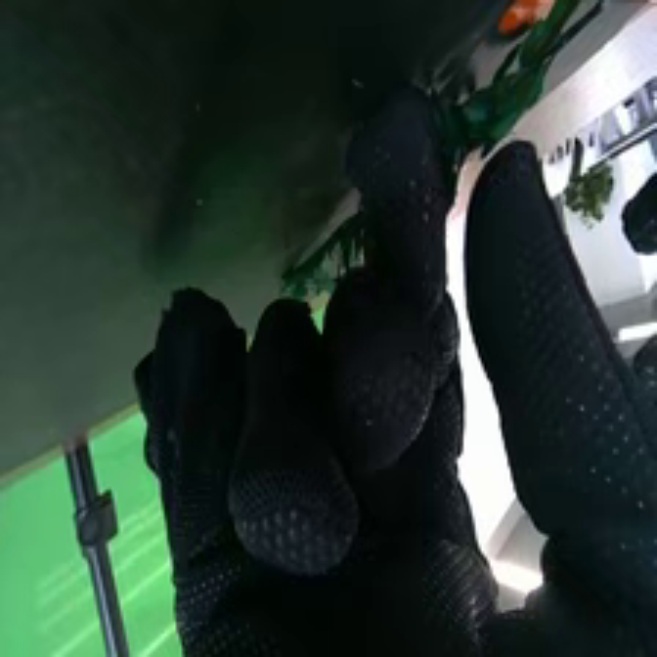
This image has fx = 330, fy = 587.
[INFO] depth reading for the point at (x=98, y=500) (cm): 37.7
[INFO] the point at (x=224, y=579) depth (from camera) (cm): 7.3
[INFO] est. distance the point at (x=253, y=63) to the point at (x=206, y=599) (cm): 6.6
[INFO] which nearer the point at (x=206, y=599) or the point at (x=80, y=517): point at (x=206, y=599)
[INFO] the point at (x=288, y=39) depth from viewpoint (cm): 6.7
